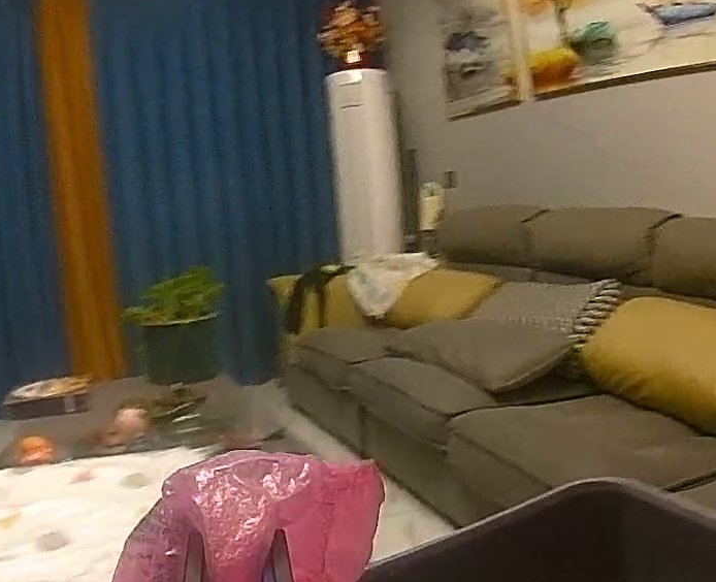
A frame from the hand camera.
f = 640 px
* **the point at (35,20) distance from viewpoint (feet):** 9.6
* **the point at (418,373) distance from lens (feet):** 6.6
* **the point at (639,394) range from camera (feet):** 5.2
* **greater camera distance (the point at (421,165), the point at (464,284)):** point at (421,165)
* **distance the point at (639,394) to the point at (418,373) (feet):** 2.3
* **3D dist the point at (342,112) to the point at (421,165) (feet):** 1.7
